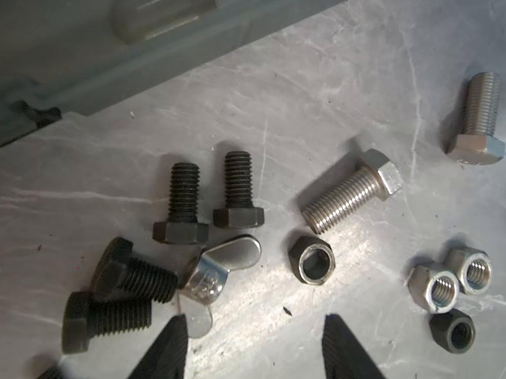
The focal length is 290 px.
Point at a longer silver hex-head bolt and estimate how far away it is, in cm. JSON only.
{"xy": [374, 179], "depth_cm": 14.7}
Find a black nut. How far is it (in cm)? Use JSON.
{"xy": [452, 325], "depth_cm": 16.8}
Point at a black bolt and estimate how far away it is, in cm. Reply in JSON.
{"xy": [92, 318], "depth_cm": 12.1}
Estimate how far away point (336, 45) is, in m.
0.162
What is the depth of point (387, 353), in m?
0.173
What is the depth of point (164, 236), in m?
0.122
